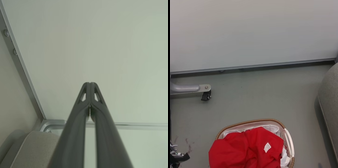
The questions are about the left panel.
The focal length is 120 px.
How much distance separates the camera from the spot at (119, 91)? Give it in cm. Close to 70.2 cm.
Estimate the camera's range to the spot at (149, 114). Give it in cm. Maybe 77.9 cm.
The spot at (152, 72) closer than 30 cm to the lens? no
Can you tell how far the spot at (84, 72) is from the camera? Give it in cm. Estimated at 65.6 cm.
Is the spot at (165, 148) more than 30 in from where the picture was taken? yes
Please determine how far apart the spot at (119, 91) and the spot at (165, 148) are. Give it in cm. It's about 74.3 cm.
